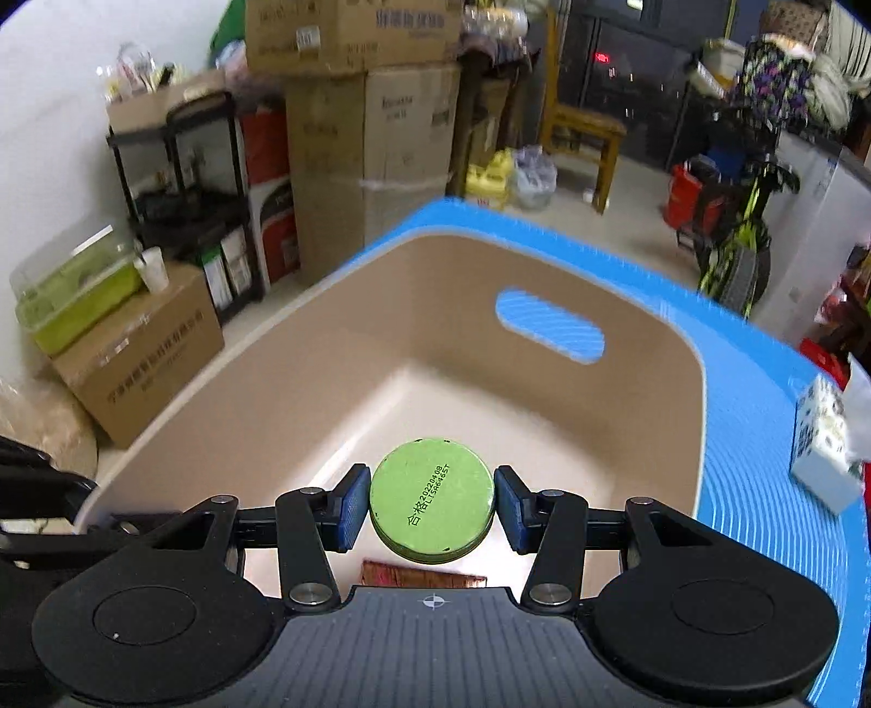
the green round tin, width
Answer in centimetres. Return JSON.
=> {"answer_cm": 3.9}
Order the beige bin and the red patterned box by distance to the camera: which is closest? Return JSON.
=> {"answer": "red patterned box"}
